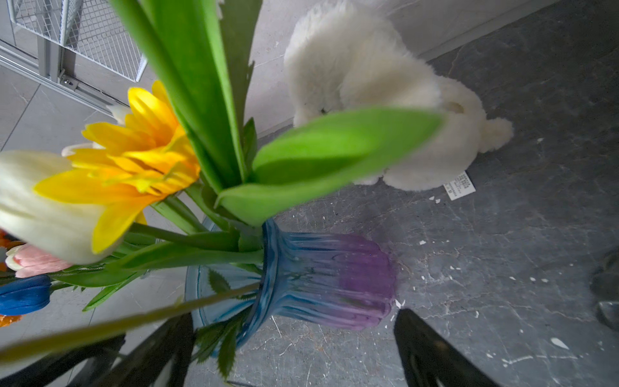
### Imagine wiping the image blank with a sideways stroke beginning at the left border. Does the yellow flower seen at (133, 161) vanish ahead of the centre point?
Yes.

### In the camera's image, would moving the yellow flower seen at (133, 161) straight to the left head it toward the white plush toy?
No.

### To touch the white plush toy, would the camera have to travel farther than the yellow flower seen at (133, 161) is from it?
Yes.

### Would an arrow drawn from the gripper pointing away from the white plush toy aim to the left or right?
Left.

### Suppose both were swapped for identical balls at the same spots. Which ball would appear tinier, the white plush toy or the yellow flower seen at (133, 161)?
The white plush toy.

